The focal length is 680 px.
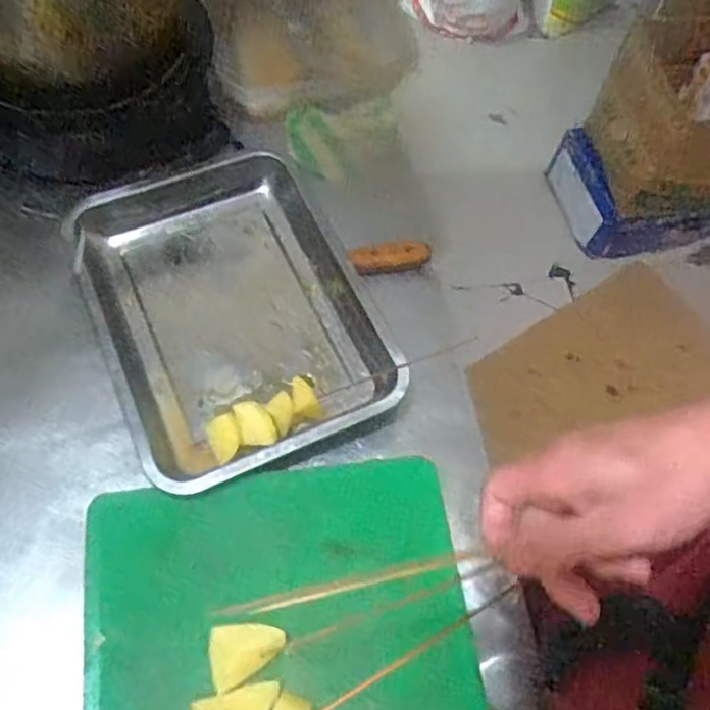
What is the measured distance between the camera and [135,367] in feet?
2.269

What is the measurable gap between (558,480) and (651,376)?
5.385ft

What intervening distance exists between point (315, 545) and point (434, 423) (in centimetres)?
18.3

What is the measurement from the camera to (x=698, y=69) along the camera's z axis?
167.6 centimetres

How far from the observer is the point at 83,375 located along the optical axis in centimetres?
68.1

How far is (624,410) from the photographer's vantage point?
1.802 metres

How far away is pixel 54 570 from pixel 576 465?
48.6 cm

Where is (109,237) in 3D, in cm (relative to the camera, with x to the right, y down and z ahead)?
(-27.8, -13.4, 77.2)

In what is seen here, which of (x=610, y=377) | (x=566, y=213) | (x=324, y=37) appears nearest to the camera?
(x=324, y=37)

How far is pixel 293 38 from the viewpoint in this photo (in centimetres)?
100.8

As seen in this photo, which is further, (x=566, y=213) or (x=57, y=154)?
(x=566, y=213)

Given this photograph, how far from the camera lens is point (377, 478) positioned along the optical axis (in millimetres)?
659

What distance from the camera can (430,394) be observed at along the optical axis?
745mm

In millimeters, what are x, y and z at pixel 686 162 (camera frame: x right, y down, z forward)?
(802, -466, 1650)

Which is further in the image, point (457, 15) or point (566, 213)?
point (457, 15)

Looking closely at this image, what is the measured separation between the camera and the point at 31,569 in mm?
613

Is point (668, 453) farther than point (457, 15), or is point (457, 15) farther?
point (457, 15)

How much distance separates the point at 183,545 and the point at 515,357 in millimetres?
1303

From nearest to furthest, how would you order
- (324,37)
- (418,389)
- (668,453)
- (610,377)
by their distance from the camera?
1. (668,453)
2. (418,389)
3. (324,37)
4. (610,377)

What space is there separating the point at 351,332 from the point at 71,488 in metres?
0.318

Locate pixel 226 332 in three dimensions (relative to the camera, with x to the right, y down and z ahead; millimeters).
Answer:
(-141, -25, 747)

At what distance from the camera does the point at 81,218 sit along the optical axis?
75.2 centimetres

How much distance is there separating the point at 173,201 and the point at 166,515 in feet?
1.216
